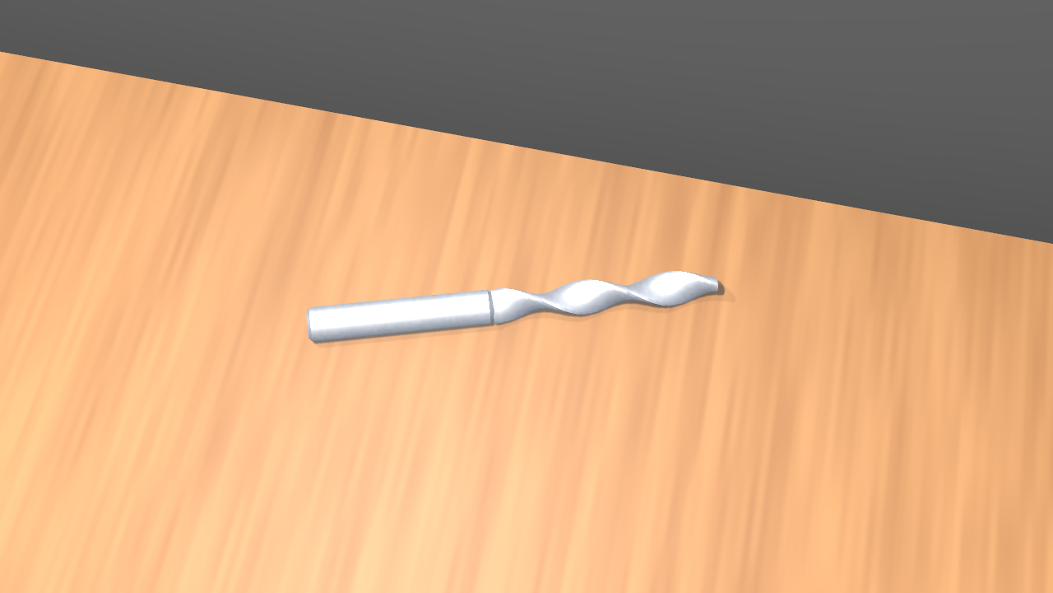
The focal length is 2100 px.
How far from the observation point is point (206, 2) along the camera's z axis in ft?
1.381

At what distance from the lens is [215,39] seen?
42.9 centimetres

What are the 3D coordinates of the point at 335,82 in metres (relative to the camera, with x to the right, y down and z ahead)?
(-0.039, -0.044, 0.430)

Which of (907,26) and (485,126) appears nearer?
(907,26)

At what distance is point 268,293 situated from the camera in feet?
1.345

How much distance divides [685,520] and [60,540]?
11.2 cm

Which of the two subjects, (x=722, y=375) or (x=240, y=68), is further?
(x=240, y=68)

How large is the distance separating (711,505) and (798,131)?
77 mm

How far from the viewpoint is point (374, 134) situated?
1.425 feet

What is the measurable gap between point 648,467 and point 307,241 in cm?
8.5

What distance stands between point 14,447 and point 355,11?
0.106m

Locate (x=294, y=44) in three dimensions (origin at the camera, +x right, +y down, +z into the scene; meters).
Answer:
(-0.047, -0.051, 0.424)

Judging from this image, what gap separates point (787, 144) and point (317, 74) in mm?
97

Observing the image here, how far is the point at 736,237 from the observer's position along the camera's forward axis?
0.416 m

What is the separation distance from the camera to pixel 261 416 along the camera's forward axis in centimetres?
39.3

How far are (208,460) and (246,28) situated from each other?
92 mm

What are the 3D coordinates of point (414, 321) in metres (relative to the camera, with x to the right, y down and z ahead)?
(-0.021, 0.005, 0.399)

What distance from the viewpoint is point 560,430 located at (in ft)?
1.278

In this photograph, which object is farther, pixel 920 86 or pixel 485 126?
pixel 485 126

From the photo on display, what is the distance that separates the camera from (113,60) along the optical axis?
1.454ft

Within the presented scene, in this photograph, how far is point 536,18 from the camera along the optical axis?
1.314ft
